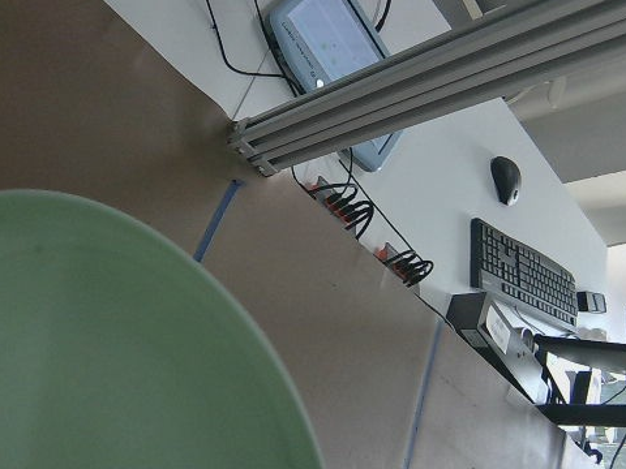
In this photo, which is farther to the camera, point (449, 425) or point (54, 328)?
point (449, 425)

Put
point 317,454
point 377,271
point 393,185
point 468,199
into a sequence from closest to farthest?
point 317,454 < point 377,271 < point 393,185 < point 468,199

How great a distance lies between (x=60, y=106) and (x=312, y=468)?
1.469 ft

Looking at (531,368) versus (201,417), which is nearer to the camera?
(201,417)

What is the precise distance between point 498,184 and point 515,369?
1.347 feet

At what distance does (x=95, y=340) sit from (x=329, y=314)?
1.807ft

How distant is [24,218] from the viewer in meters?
0.201

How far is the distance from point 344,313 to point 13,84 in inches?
17.88

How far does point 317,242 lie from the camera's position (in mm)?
748

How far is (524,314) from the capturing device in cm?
130.5

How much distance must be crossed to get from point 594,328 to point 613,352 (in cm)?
61.0

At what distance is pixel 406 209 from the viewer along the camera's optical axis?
107.3cm

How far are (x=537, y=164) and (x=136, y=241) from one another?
1.452 meters

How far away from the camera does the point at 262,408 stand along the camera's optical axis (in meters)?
0.204

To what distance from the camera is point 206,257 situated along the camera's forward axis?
622mm

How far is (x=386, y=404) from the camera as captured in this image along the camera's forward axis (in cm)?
79.7

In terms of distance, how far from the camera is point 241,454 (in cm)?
20.2

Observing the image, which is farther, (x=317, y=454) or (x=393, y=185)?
(x=393, y=185)

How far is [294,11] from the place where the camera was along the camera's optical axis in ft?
2.974

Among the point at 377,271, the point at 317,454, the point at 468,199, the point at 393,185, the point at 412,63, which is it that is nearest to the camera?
the point at 317,454

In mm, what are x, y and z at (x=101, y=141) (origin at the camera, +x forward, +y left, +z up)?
(557, 198, 87)

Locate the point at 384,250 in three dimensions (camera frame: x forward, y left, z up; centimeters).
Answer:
(98.1, -11.4, -2.6)

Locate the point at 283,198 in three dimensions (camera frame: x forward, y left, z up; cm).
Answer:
(71.5, 3.5, 4.2)
